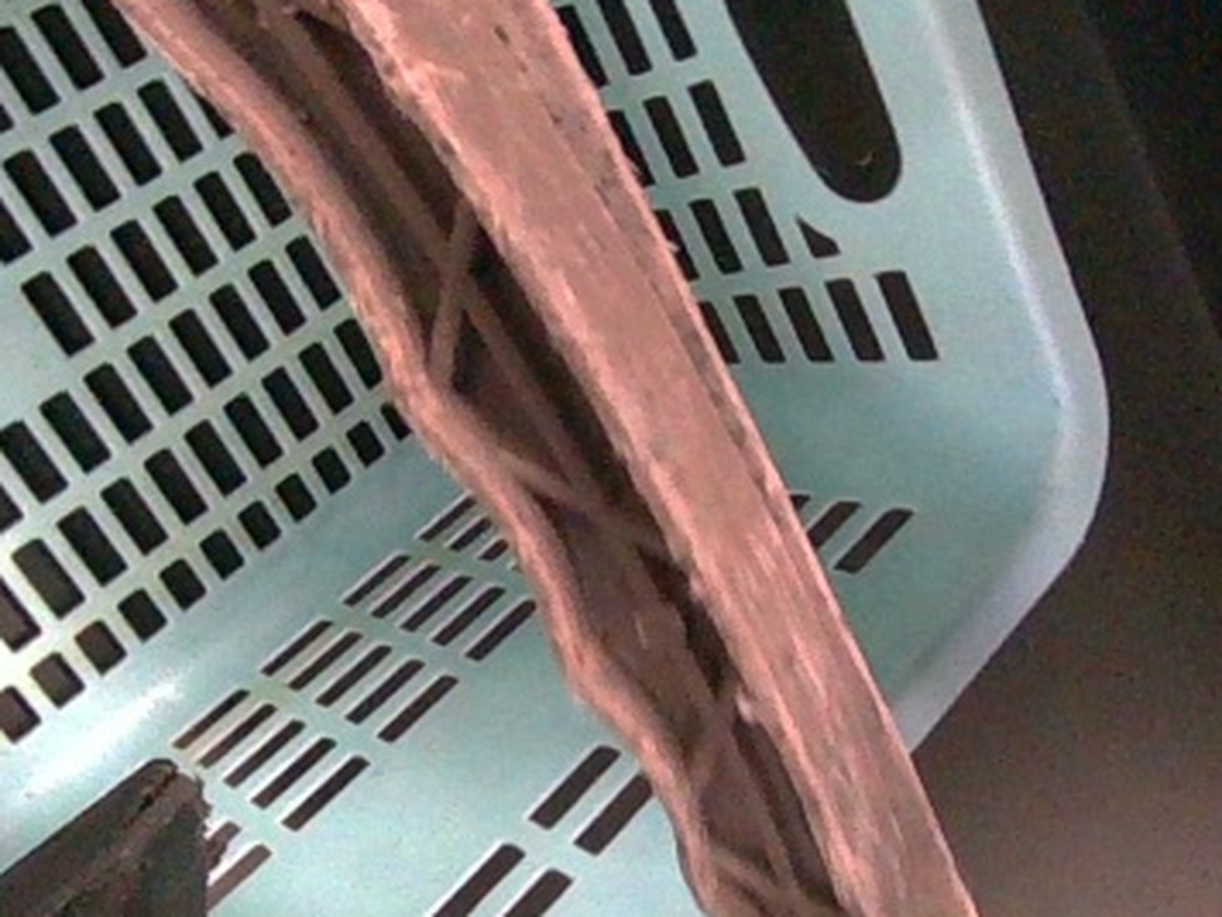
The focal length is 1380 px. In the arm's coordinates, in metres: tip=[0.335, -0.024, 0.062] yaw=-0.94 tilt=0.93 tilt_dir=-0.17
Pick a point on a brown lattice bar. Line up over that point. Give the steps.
Brown lattice bar: at (564, 434)
Where the gripper would land: (750, 808)
Error right in the picture: about -0.024 m
Error up in the picture: about 0.025 m
Picture right, in the arm's axes = (cos(yaw), sin(yaw)) = (cos(-0.94), sin(-0.94)) = (0.590, -0.808)
Picture up, in the arm's axes = (-sin(yaw), cos(yaw)) = (0.808, 0.590)
Move = error right * picture right + error up * picture up = -0.024 * (0.590, -0.808) + 0.025 * (0.808, 0.590) = (0.006, 0.034) m
New position = tip + move = (0.335, -0.024) + (0.006, 0.034) = (0.341, 0.010) m
Distance to move = sqrt(0.006^2 + 0.034^2) = 0.035 m
Already lined up (within 0.02 m)? 0.035 >= 0.02, so no
